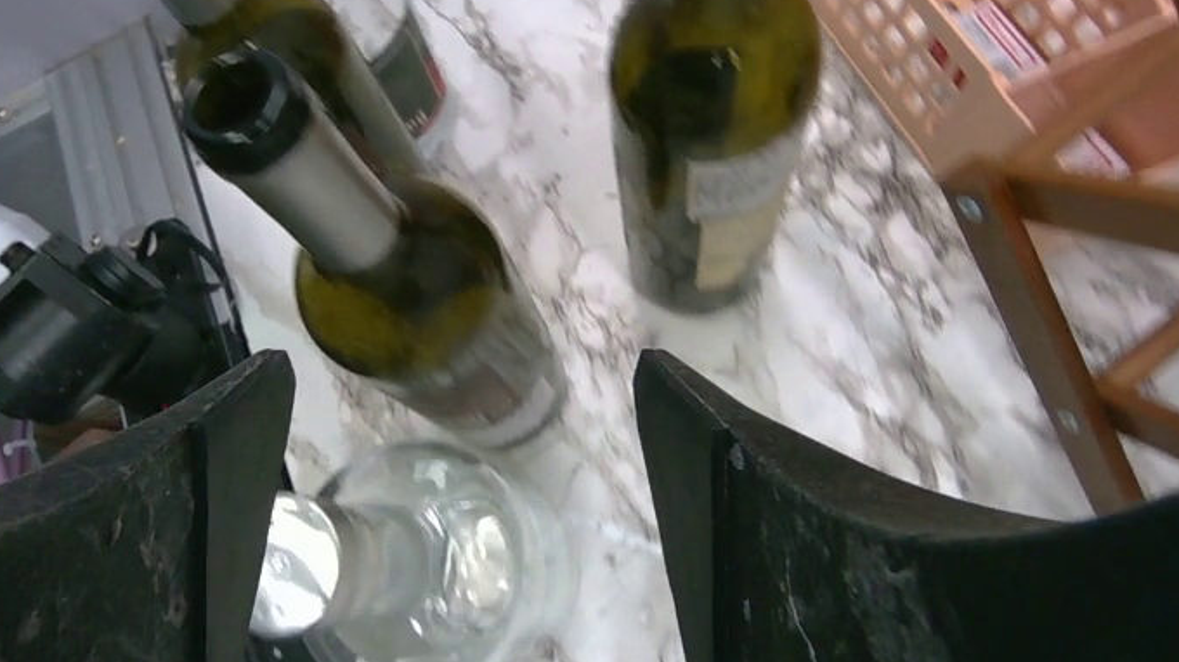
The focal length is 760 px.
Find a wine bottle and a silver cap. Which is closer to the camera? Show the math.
Wine bottle: at (716, 44), depth ≈ 23.1 cm
Silver cap: at (302, 550), depth ≈ 18.0 cm
Compare the depths: 18.0 < 23.1
Answer: silver cap
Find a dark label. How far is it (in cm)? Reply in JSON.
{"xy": [404, 66], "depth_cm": 40.9}
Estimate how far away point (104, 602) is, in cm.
7.7
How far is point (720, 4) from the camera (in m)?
0.219
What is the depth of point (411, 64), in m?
0.415
